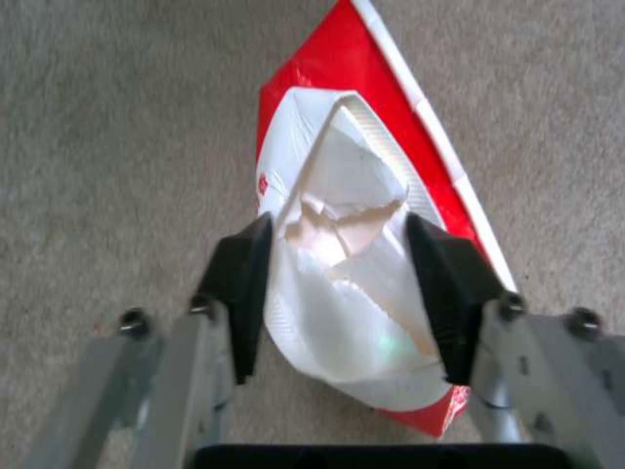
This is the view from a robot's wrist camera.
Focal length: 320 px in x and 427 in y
For the log: distance between pixel x=179, y=90 and pixel x=243, y=190? (Unit: centimetres) -> approx. 4.7 centimeters
What depth would a depth sensor at the camera report for pixel x=243, y=190? (Unit: centimetres) -> approx. 15.5 centimeters
How far is pixel x=479, y=135 from pixel x=7, y=307? (Unit: centimetres) -> approx. 23.9 centimeters
What's the distance to pixel x=7, y=307 from the camera position? (Unit: centimetres) -> approx. 14.2 centimeters
For this image, is pixel x=179, y=90 less than 6 centimeters away from the camera? -> nope
Estimate the real-world distance between pixel x=169, y=157 and pixel x=569, y=291. (Unit: centimetres) -> approx. 21.9 centimeters
From this vantage point, how far off is pixel x=191, y=36? (Unit: centimetres) -> approx. 15.3 centimeters
